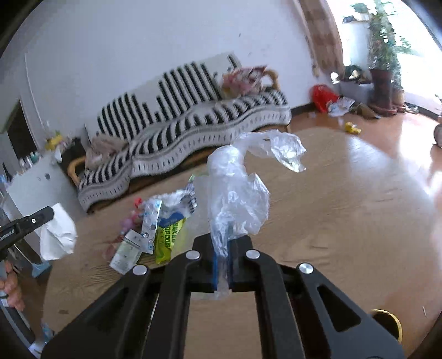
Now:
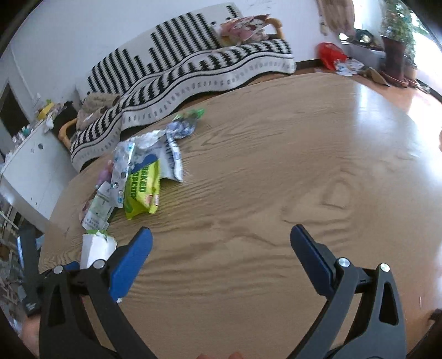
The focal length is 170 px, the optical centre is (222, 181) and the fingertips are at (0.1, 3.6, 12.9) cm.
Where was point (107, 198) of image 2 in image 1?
[136, 244]
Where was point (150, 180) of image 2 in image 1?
[180, 234]
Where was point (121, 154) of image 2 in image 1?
[150, 210]
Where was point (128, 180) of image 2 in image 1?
[160, 232]
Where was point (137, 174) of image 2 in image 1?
[169, 228]
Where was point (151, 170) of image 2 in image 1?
[180, 226]
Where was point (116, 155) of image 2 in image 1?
[146, 210]
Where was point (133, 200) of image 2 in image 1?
[166, 249]
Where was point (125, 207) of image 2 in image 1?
[156, 253]
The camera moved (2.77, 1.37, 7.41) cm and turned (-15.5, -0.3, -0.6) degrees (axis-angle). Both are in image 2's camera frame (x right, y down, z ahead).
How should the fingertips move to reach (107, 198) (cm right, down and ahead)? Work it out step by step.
Same point in image 1: (136, 244)
Lens distortion: too large to triangulate
Estimated depth ≈ 26.8 cm
Right of the camera ≈ -21.9 cm
Down from the camera ≈ 3.2 cm
From the fingertips = (right, down, depth) − fingertips = (-21.9, 3.2, 26.8) − (0.1, 3.6, 12.9) = (-22.0, -0.4, 13.9) cm
Between the fingers? no
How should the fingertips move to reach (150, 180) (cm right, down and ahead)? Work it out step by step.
Same point in image 1: (180, 234)
Lens distortion: small
With the camera's turn undone = (180, 234) rotated by (15.5, 0.3, 0.6) degrees = (183, 186)
Shift in x = 183 − 150 = 33 px
Pixels from centre = 183 − 222 = -39 px
Depth = (focal length × move right − pixels from centre × move ahead) ÷ shift = (170 × 2.77 − (-39) × 7.41) ÷ 33 = (470.9 − (-288.99)) ÷ 33 = 759.89 ÷ 33 = 23.0 cm
Right of the camera ≈ -10.3 cm
Down from the camera ≈ 0.0 cm
From the fingertips = (right, down, depth) − fingertips = (-10.3, 0.0, 23.0) − (0.1, 3.6, 12.9) = (-10.4, -3.6, 10.1) cm
Between the fingers? no
